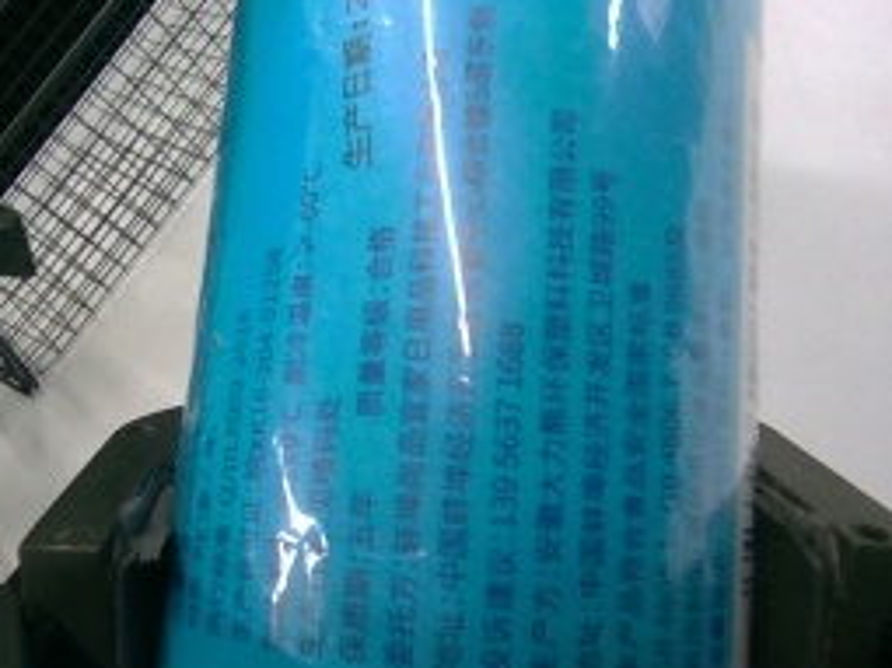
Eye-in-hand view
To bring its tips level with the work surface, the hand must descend 3.8 in.
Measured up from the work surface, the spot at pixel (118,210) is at 0.0 in.
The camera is 7.4 in above the work surface.
